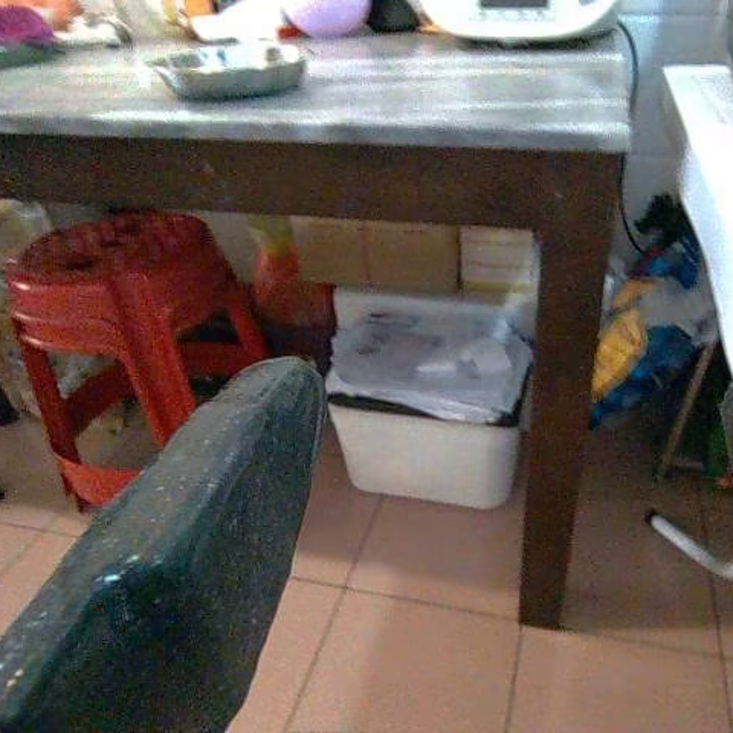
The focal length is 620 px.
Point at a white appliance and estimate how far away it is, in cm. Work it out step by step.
Pixel: (506, 22)
Opposite edges: (432, 22), (614, 22)
Size in pixels = 614 - 432 = 182 px
Actual size ≈ 23.7 cm
Depth = focal length * actual size / size in pixels = 620 * 23.7 / 182 = 80.7 cm
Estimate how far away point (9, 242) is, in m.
1.293
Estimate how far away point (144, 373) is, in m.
0.901
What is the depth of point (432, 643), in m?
0.892
